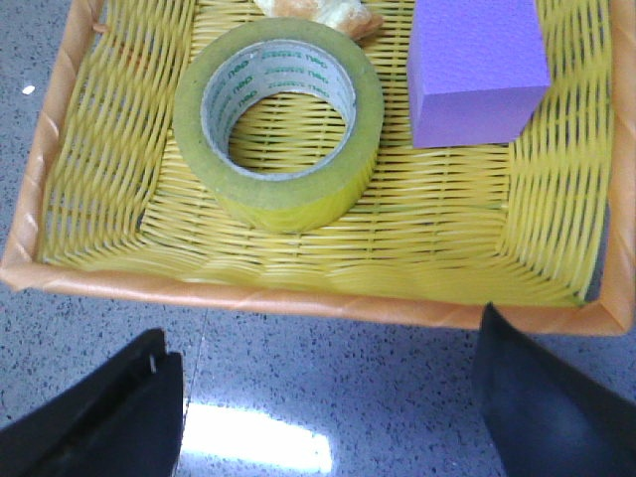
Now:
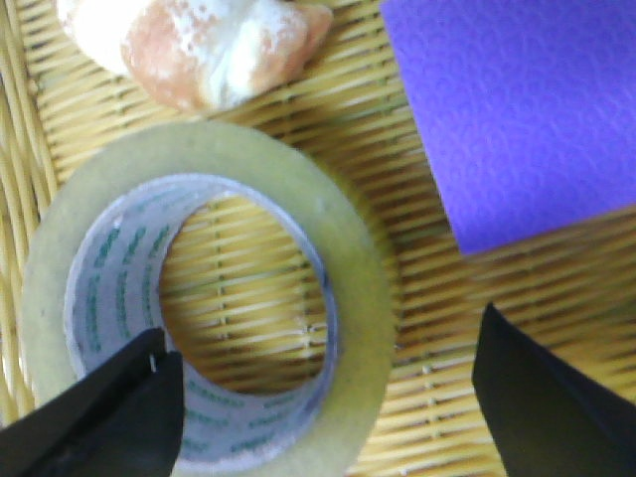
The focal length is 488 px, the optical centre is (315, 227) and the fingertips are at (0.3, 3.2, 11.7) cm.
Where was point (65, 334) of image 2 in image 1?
[203, 95]
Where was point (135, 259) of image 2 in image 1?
[236, 95]
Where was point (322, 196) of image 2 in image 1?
[365, 66]
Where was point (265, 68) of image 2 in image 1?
[346, 24]
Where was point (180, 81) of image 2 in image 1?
[304, 13]
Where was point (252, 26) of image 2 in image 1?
[346, 5]
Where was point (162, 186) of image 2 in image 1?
[285, 43]
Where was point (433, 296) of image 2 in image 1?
[391, 174]
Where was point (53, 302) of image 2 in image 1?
[203, 78]
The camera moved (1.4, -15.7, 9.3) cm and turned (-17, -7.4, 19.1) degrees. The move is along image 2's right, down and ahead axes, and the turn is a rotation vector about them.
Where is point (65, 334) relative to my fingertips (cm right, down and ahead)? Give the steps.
Same point in image 1: (203, 95)
Lens distortion: small
Corrected for the turn = (203, 95) rotated by (17, 7.4, -19.1) degrees = (192, -30)
Parallax in y = -30 - 334 = -364 px
Pixels from centre = -30 - 227 = -257 px
Depth = (focal length × move down - pixels from centre × move ahead) / parallax = (488 × (-15.7) - (-257) × 9.3) / (-364) = (-7661.6 - (-2390.1)) / (-364) = -5271.5 / (-364) = 14.5 cm
Right of the camera = (x - centre x) × depth / focal length = (65 - 315) × 14.5 / 488 = -7.4 cm
Down from the camera = (y - centre y) × depth / focal length = (334 - 227) × 14.5 / 488 = 3.2 cm
From the fingertips = (right, down, depth) - fingertips = (-7.4, 3.2, 14.5) - (0.3, 3.2, 11.7) = (-7.7, 0.0, 2.8) cm
Would closing now pinch that exact spot? no
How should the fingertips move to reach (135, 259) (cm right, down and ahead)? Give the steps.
Same point in image 1: (236, 95)
Lens distortion: small
Corrected for the turn = (236, 95) rotated by (17, 7.4, -19.1) degrees = (225, -44)
Parallax in y = -44 - 259 = -303 px
Pixels from centre = -44 - 227 = -271 px
Depth = (focal length × move down - pixels from centre × move ahead) / parallax = (488 × (-15.7) - (-271) × 9.3) / (-303) = (-7661.6 - (-2520.3)) / (-303) = -5141.3 / (-303) = 17.0 cm
Right of the camera = (x - centre x) × depth / focal length = (135 - 315) × 17.0 / 488 = -6.3 cm
Down from the camera = (y - centre y) × depth / focal length = (259 - 227) × 17.0 / 488 = 1.1 cm
From the fingertips = (right, down, depth) - fingertips = (-6.3, 1.1, 17.0) - (0.3, 3.2, 11.7) = (-6.6, -2.1, 5.3) cm
Would closing now pinch that exact spot? no
